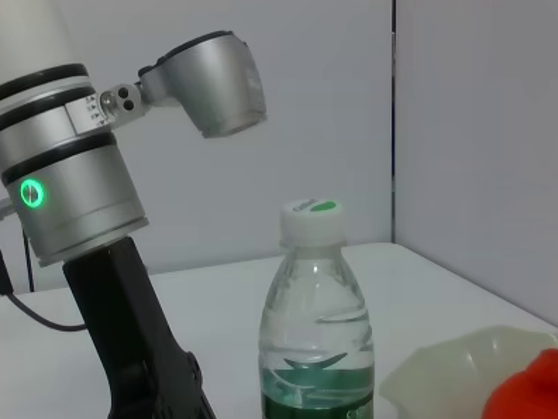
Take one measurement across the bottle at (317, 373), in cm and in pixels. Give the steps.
Actual span ≈ 5.6 cm
Edge pixels: (261, 373), (372, 373)
Apparent span = 372 − 261 = 111 px
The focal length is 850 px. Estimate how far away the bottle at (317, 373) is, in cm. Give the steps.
Depth = focal length × actual span / apparent span = 850 × 5.6 / 111 = 42.9 cm
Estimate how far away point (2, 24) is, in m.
0.363
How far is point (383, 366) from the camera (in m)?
0.655
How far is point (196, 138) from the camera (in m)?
0.874
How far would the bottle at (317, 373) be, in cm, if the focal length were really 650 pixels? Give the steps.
Depth = focal length × actual span / apparent span = 650 × 5.6 / 111 = 32.8 cm
